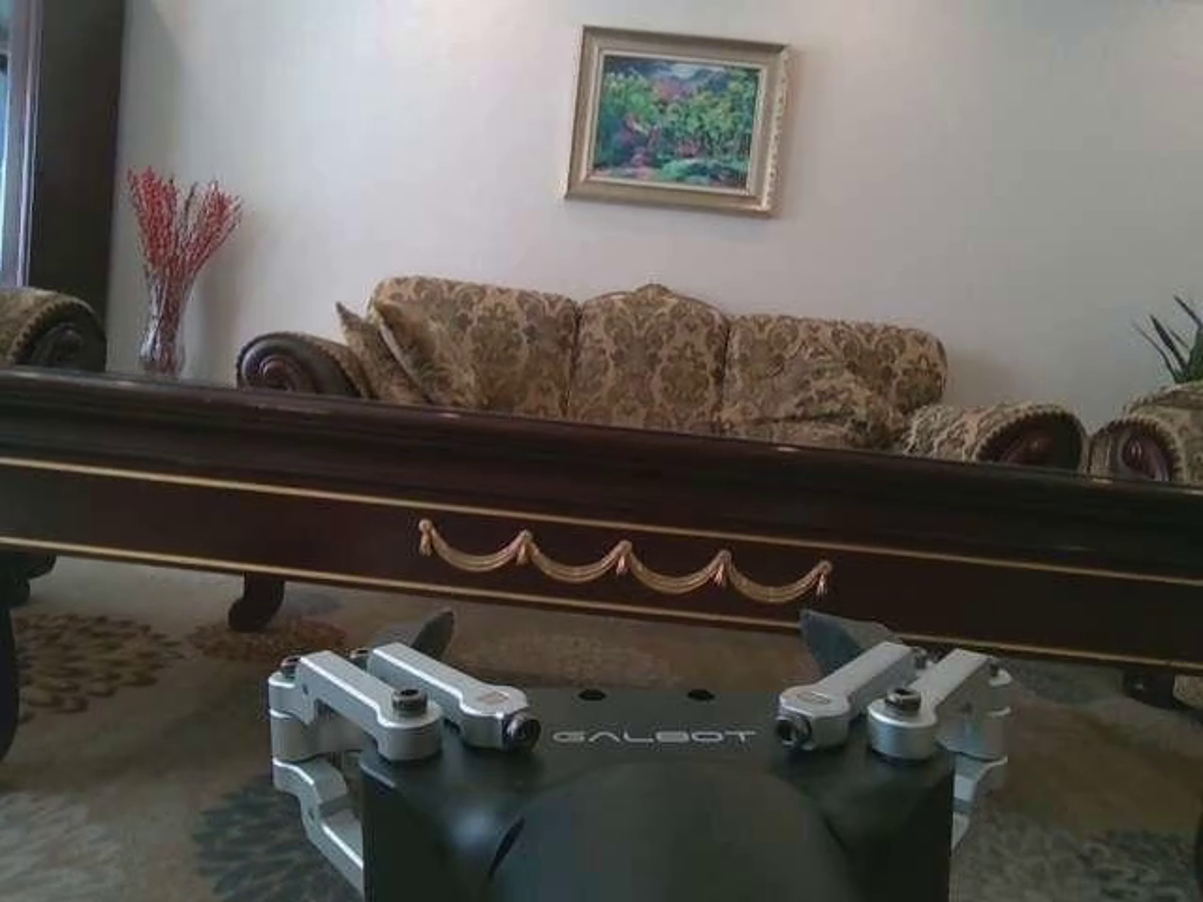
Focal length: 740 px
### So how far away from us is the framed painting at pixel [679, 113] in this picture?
around 9.0ft

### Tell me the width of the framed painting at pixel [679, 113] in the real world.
around 2.5ft

